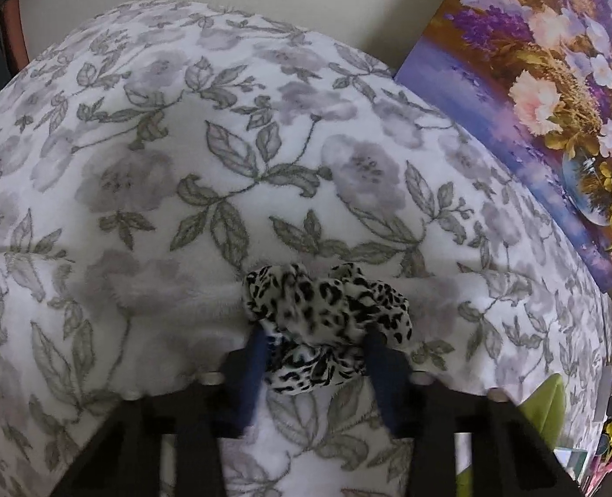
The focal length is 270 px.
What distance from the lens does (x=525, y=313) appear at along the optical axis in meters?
0.187

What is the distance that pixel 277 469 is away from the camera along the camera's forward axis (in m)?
0.107

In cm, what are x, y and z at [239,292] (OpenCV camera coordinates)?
(-3.2, 2.1, 12.3)

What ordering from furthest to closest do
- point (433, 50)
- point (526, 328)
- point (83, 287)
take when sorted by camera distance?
point (433, 50)
point (526, 328)
point (83, 287)

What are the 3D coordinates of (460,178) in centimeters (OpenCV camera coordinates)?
(14.5, -6.7, 21.8)

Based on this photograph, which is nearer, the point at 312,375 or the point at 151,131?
the point at 312,375

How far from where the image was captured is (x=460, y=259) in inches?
7.17

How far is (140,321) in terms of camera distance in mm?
115

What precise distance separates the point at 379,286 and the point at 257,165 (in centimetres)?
10.8

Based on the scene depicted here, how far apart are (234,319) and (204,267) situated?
1.29 inches

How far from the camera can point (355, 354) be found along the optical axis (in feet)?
0.352

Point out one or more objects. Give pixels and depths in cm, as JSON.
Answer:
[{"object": "leopard-print scrunchie", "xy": [327, 309], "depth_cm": 10.5}]

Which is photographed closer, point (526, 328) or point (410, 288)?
point (410, 288)

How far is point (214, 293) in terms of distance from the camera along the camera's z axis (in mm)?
120

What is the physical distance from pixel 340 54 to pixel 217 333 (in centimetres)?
30.0

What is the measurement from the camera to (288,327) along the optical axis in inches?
4.12

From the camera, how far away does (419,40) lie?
0.661 feet

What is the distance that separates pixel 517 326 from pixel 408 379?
0.627ft
